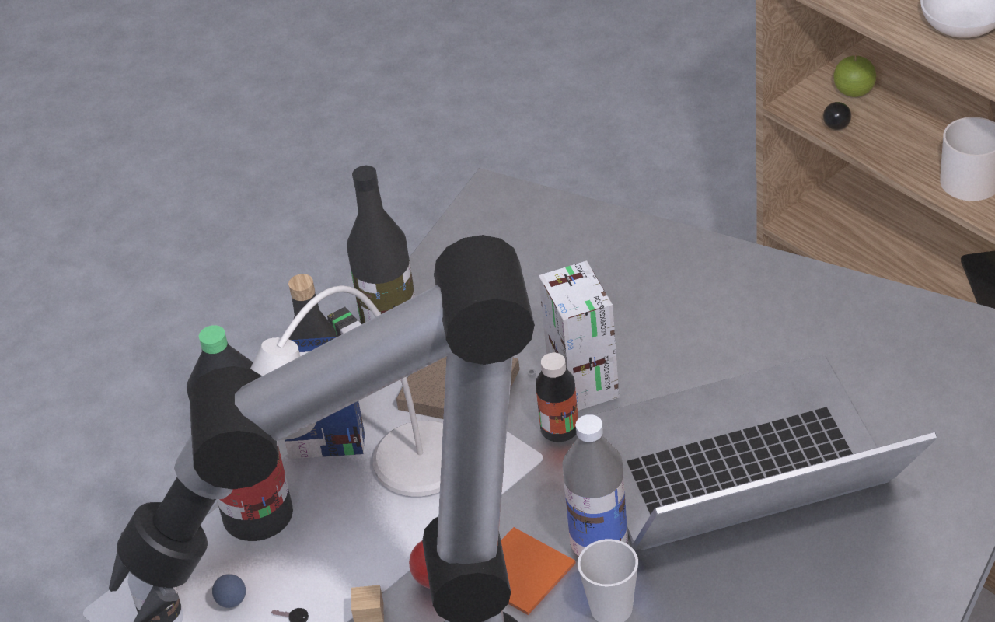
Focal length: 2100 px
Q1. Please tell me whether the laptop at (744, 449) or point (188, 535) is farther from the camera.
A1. the laptop at (744, 449)

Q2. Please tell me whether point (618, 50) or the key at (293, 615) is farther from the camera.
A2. point (618, 50)

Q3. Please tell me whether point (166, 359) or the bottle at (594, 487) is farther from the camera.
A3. point (166, 359)

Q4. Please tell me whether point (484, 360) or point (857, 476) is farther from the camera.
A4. point (857, 476)

